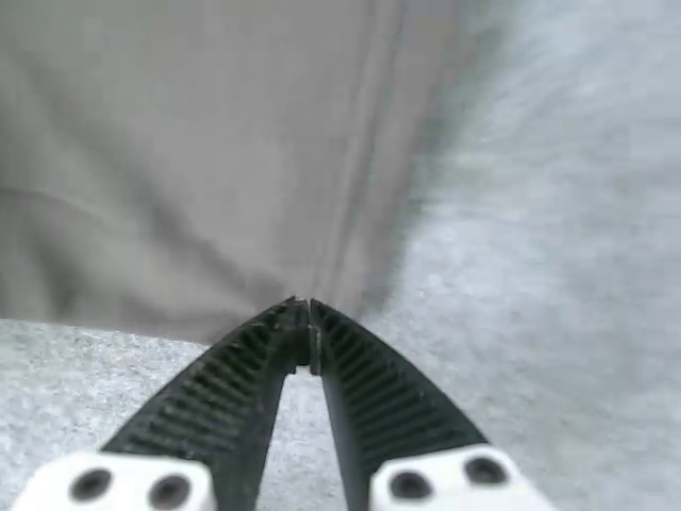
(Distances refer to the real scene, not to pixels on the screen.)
What's the distance between pixel (209, 419) and pixel (383, 177)?
Answer: 9.1 cm
how much farther is pixel (162, 307) compared to pixel (209, 419)
Answer: 9.3 cm
what depth is pixel (209, 244) at
Answer: 16.7 cm
Let me know the depth of pixel (250, 25).
Answer: 13.3 cm
farther from camera: pixel (452, 297) or pixel (204, 435)?
Answer: pixel (452, 297)
Depth to pixel (383, 177), please.
Answer: 15.1 cm
Find the real distance, not the image one, between pixel (162, 307) and pixel (204, 435).
Answer: 10.6 cm
